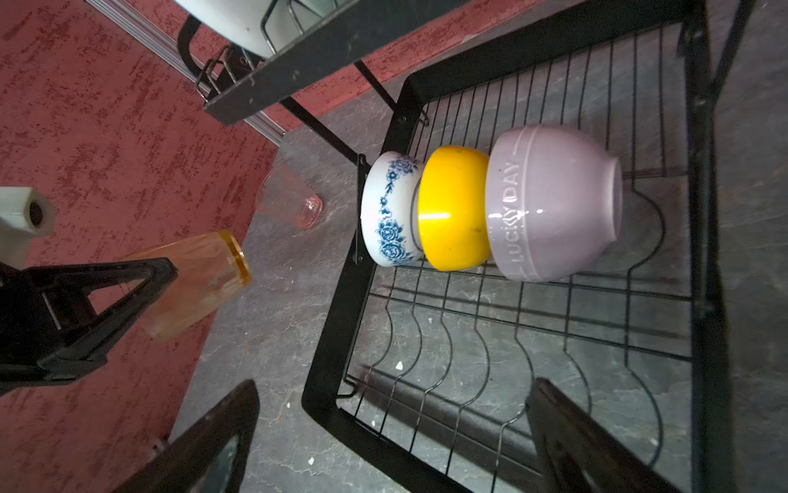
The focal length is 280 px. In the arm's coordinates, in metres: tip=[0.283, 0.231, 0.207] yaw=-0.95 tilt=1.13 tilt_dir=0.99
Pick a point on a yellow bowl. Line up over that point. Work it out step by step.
Yellow bowl: at (452, 224)
Going straight down, the gripper lands at: (528, 406)
Gap right in the image ≈ -0.003 m
Gap up in the image ≈ 0.116 m
Image right, in the arm's axes = (cos(yaw), sin(yaw)) = (cos(-0.95), sin(-0.95)) = (0.582, -0.813)
Image up, in the arm's axes = (-sin(yaw), cos(yaw)) = (0.813, 0.582)
Move = gap right × image right + gap up × image up = -0.003 × (0.582, -0.813) + 0.116 × (0.813, 0.582) = (0.093, 0.070) m
Target = tip + move = (0.283, 0.231) + (0.093, 0.070) = (0.376, 0.301) m
Length of the move = √(0.093² + 0.070²) = 0.116 m
Lined up already (within 0.02 m)? 0.116 ≥ 0.02, so no
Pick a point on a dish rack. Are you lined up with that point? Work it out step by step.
Dish rack: at (436, 348)
Going straight down, the gripper lands at: (528, 406)
Gap right in the image ≈ -0.078 m
Gap up in the image ≈ 0.052 m
Image right, in the arm's axes = (cos(yaw), sin(yaw)) = (cos(-0.95), sin(-0.95)) = (0.582, -0.813)
Image up, in the arm's axes = (-sin(yaw), cos(yaw)) = (0.813, 0.582)
Move = gap right × image right + gap up × image up = -0.078 × (0.582, -0.813) + 0.052 × (0.813, 0.582) = (-0.003, 0.094) m
Target = tip + move = (0.283, 0.231) + (-0.003, 0.094) = (0.280, 0.325) m
Length of the move = √((-0.003)² + 0.094²) = 0.094 m
Lined up (within 0.02 m)? 0.094 ≥ 0.02, so no
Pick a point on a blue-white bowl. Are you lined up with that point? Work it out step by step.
Blue-white bowl: at (390, 199)
Going straight down, the gripper lands at: (528, 406)
Gap right in the image ≈ -0.053 m
Gap up in the image ≈ 0.152 m
Image right, in the arm's axes = (cos(yaw), sin(yaw)) = (cos(-0.95), sin(-0.95)) = (0.582, -0.813)
Image up, in the arm's axes = (-sin(yaw), cos(yaw)) = (0.813, 0.582)
Move = gap right × image right + gap up × image up = -0.053 × (0.582, -0.813) + 0.152 × (0.813, 0.582) = (0.093, 0.132) m
Target = tip + move = (0.283, 0.231) + (0.093, 0.132) = (0.376, 0.363) m
Length of the move = √(0.093² + 0.132²) = 0.161 m
Lined up (within 0.02 m)? 0.161 ≥ 0.02, so no
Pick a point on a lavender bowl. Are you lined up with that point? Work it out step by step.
Lavender bowl: at (554, 177)
Going straight down, the gripper lands at: (528, 406)
Gap right in the image ≈ 0.070 m
Gap up in the image ≈ 0.111 m
Image right, in the arm's axes = (cos(yaw), sin(yaw)) = (cos(-0.95), sin(-0.95)) = (0.582, -0.813)
Image up, in the arm's axes = (-sin(yaw), cos(yaw)) = (0.813, 0.582)
Move = gap right × image right + gap up × image up = 0.070 × (0.582, -0.813) + 0.111 × (0.813, 0.582) = (0.131, 0.008) m
Target = tip + move = (0.283, 0.231) + (0.131, 0.008) = (0.414, 0.239) m
Length of the move = √(0.131² + 0.008²) = 0.131 m
Lined up (within 0.02 m)? 0.131 ≥ 0.02, so no
